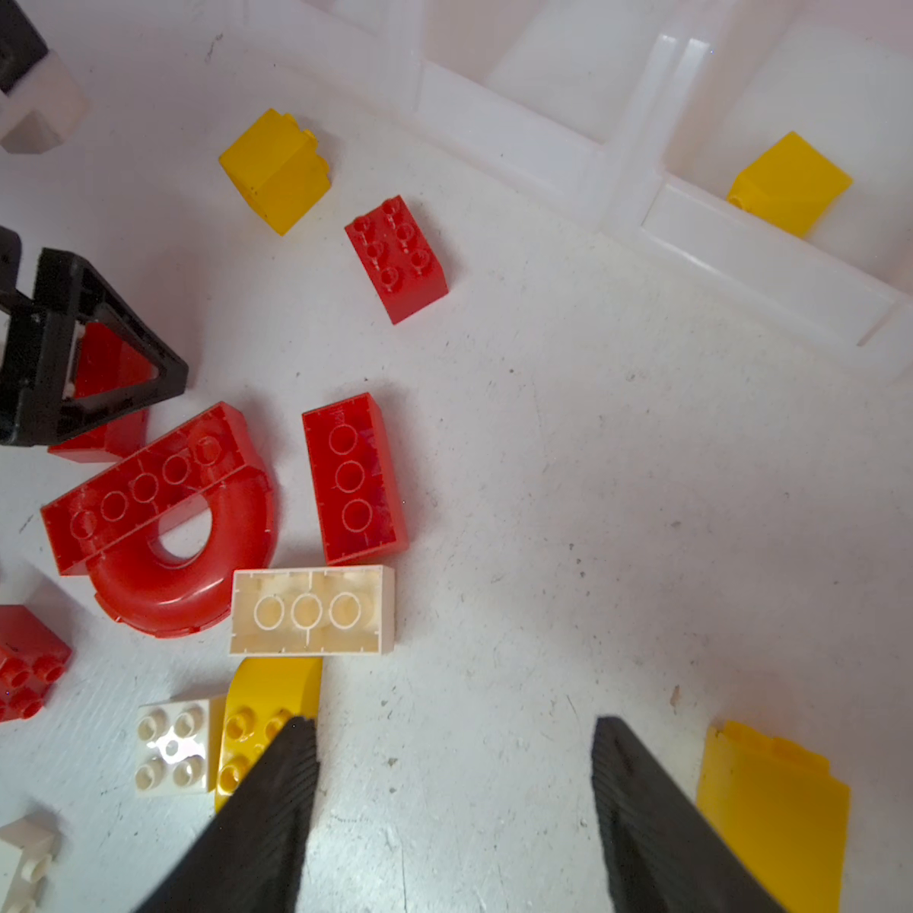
Pushing the yellow lego near (274, 166) leftward: does that bring it nearer the image centre?
a: no
b: yes
=> a
If you average the pixel positions of the yellow brick near (787, 188) and the yellow lego near (274, 166), is the result to the left or right of the yellow lego near (274, 166)?
a: left
b: right
=> b
